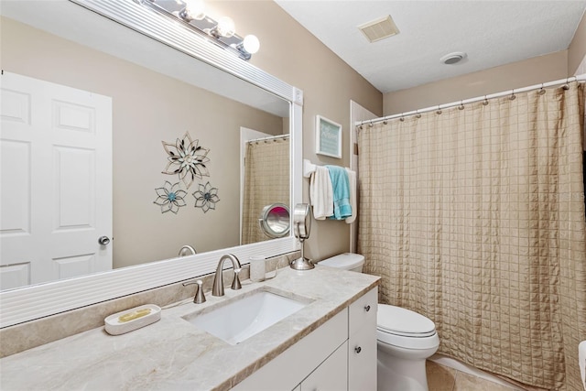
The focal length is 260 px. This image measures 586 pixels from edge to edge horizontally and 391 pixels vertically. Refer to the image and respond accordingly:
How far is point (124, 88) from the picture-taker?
3.03 feet

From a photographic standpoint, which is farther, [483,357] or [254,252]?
[483,357]

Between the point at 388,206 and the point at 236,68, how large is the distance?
62.0 inches

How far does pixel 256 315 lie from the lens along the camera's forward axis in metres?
1.16

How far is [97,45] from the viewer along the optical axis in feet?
2.83

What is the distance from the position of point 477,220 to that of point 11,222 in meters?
2.31

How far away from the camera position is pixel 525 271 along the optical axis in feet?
5.45

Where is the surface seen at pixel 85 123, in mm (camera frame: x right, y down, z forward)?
(-646, -225, 825)

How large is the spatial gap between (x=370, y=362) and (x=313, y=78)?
1721mm

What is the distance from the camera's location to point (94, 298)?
83cm

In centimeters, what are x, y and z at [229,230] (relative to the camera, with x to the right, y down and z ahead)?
(-31, 17, 127)

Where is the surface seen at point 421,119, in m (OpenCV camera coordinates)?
(1.01, -0.59, 2.07)

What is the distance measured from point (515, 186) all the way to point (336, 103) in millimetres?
1334

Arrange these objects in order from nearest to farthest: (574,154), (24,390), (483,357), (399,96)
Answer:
1. (24,390)
2. (574,154)
3. (483,357)
4. (399,96)

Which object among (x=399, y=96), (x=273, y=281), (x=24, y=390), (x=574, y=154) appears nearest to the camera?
(x=24, y=390)

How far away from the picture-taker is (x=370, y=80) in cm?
254

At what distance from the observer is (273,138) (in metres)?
1.53

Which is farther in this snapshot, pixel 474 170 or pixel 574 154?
pixel 474 170

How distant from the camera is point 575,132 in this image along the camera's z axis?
1501 mm

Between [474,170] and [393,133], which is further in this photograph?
[393,133]

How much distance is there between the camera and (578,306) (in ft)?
4.80

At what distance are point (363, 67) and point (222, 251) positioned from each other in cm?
196

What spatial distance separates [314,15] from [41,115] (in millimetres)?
1508
